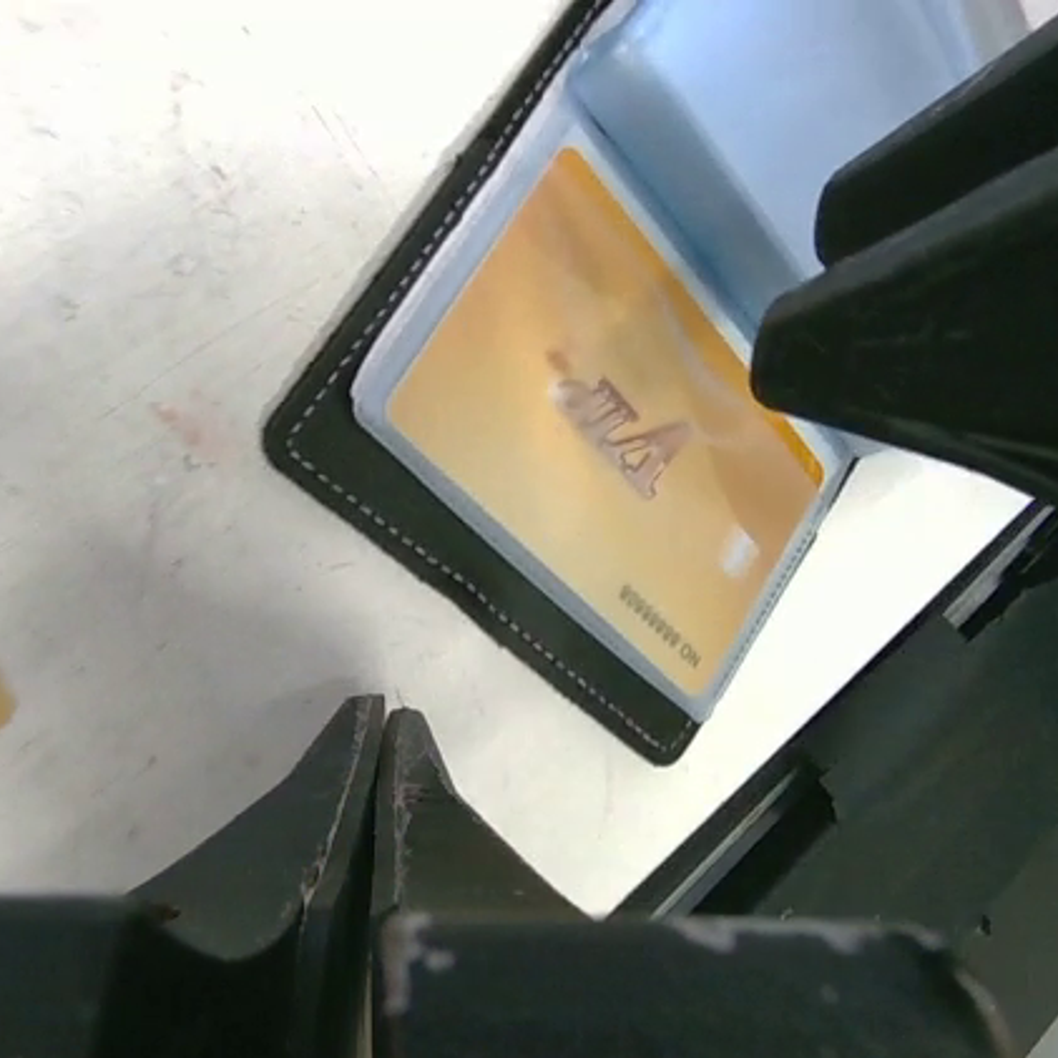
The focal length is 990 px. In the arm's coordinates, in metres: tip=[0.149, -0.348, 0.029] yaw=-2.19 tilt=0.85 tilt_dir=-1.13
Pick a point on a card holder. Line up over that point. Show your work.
Card holder: pixel (317, 446)
Where the gripper would land: (345, 707)
Gap right in the image ≈ -0.007 m
Gap up in the image ≈ 0.041 m
Image right, in the arm's axes = (cos(yaw), sin(yaw)) = (cos(-2.19), sin(-2.19)) = (-0.580, -0.814)
Image up, in the arm's axes = (-sin(yaw), cos(yaw)) = (0.814, -0.580)
Move = gap right · image right + gap up · image up = -0.007 · (-0.580, -0.814) + 0.041 · (0.814, -0.580) = (0.037, -0.018) m
New position = tip + move = (0.149, -0.348) + (0.037, -0.018) = (0.186, -0.366) m
Length of the move = √(0.037² + (-0.018)²) = 0.041 m
Lined up to begin with (within 0.02 m)? 0.041 ≥ 0.02, so no
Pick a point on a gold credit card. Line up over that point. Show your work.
Gold credit card: pixel (576, 395)
Where the gripper would land: (345, 707)
Gap right in the image ≈ 0.036 m
Gap up in the image ≈ 0.050 m
Image right, in the arm's axes = (cos(yaw), sin(yaw)) = (cos(-2.19), sin(-2.19)) = (-0.580, -0.814)
Image up, in the arm's axes = (-sin(yaw), cos(yaw)) = (0.814, -0.580)
Move = gap right · image right + gap up · image up = 0.036 · (-0.580, -0.814) + 0.050 · (0.814, -0.580) = (0.020, -0.058) m
New position = tip + move = (0.149, -0.348) + (0.020, -0.058) = (0.169, -0.406) m
Length of the move = √(0.020² + (-0.058)²) = 0.061 m
Lined up to begin with (within 0.02 m)? 0.061 ≥ 0.02, so no
